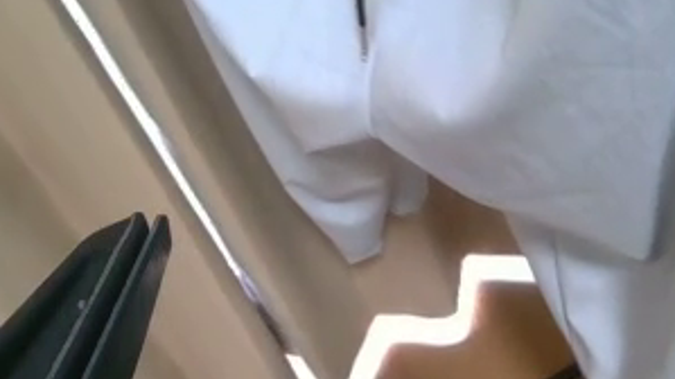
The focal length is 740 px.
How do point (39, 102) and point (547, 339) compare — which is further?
point (547, 339)

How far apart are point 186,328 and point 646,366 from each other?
0.480 meters

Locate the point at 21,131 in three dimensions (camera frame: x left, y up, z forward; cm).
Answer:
(26.0, 4.6, 62.9)

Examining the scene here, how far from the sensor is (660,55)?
32.1 cm

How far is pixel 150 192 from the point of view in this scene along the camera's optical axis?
708 millimetres

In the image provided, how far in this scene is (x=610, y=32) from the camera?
0.322m

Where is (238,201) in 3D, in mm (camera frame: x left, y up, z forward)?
(100, -14, 762)

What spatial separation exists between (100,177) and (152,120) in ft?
0.225

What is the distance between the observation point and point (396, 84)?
0.421 meters

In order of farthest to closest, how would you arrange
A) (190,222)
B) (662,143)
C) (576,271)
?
1. (190,222)
2. (576,271)
3. (662,143)

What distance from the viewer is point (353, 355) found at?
986 mm

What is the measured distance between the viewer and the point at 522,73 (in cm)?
35.3

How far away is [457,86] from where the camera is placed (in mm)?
391

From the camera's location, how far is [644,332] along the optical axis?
513mm

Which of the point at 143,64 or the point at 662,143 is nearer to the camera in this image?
the point at 662,143

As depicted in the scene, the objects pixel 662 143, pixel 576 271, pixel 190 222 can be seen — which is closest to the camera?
pixel 662 143

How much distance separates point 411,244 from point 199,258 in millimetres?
290

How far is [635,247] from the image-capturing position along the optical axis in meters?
0.428

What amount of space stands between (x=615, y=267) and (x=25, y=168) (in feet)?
1.596

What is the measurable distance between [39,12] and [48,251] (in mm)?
228

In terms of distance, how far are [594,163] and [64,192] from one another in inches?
18.66

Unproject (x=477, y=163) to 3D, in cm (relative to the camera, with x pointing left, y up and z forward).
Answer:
(-7.9, 1.4, 41.5)
